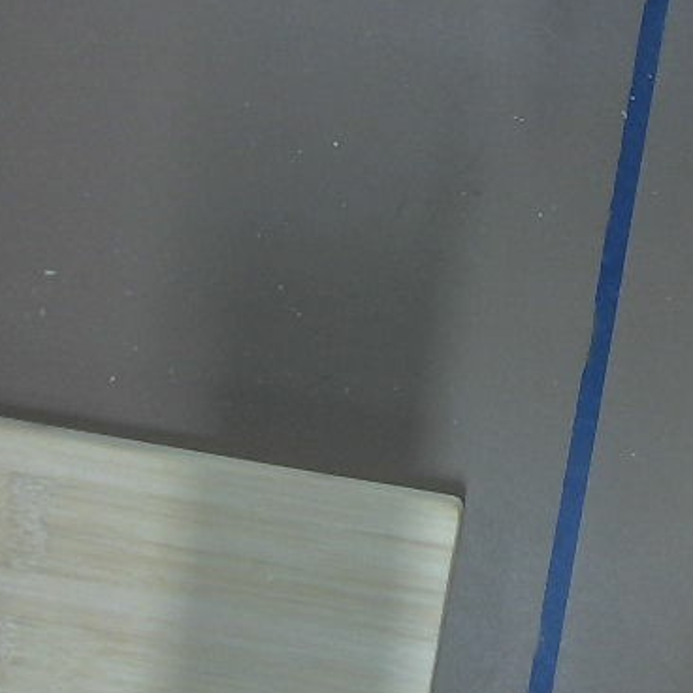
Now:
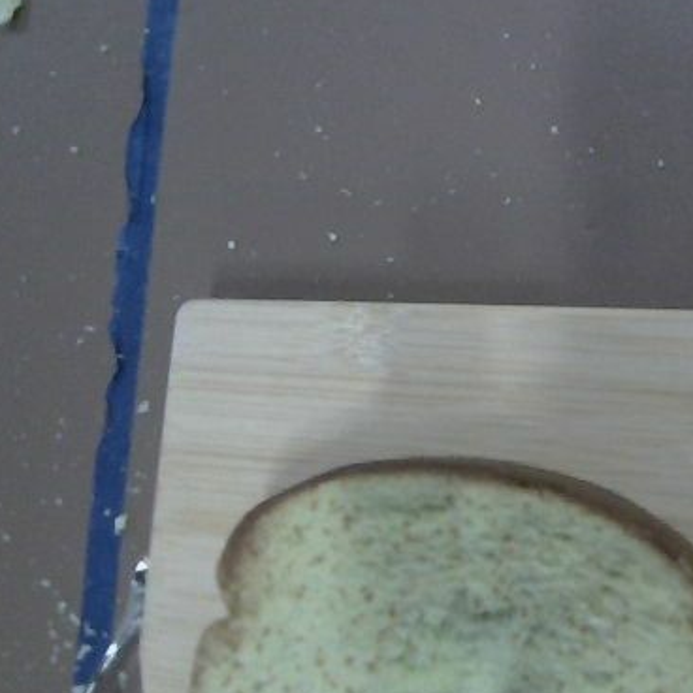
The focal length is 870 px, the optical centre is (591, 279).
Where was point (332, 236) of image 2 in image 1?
out of view
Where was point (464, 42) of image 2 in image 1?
out of view
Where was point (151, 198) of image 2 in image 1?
out of view
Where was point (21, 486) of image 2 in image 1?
out of view
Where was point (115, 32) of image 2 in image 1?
out of view
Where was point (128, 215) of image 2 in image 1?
out of view
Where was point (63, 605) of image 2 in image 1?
out of view
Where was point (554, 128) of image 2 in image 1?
out of view
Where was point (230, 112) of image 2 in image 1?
out of view
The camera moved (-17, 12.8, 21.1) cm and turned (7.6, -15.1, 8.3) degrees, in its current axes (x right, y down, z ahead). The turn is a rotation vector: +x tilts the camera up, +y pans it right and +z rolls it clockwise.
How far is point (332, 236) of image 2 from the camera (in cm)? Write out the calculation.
In image 1: out of view, so can't triangulate
Estimated depth ≈ 21.7 cm
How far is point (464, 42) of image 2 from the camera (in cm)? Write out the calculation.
In image 1: out of view, so can't triangulate
Estimated depth ≈ 21.5 cm
